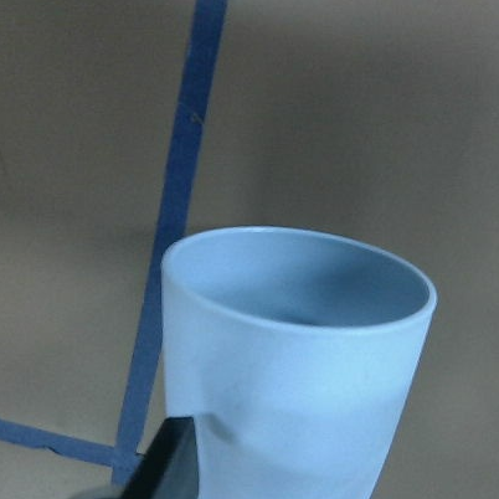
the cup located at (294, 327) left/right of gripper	Left.
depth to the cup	13.6 cm.
